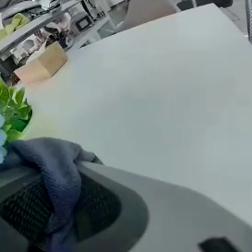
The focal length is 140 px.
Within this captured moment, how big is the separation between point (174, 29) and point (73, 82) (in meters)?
0.267

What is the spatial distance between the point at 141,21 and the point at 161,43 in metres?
0.831

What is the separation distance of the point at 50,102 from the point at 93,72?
4.85 inches

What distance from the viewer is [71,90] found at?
0.910ft

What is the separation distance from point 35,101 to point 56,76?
0.364 feet

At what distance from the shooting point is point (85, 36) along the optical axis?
123.7cm

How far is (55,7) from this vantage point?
2.667ft

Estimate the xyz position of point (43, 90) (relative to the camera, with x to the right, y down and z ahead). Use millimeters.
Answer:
(-235, -101, 345)

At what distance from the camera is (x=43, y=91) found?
333 millimetres

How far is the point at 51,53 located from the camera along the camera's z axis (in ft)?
1.214

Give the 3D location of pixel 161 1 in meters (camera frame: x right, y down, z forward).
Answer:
(0.302, -0.745, 0.733)

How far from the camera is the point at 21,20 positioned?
1.963 feet

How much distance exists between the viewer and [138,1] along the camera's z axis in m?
0.799

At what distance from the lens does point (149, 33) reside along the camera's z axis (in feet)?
1.049

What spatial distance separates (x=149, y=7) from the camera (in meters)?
0.789

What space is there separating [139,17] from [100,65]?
0.849 metres

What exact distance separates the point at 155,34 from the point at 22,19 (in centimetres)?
97.4

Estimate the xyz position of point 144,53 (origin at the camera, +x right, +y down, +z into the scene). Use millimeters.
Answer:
(45, -142, 273)
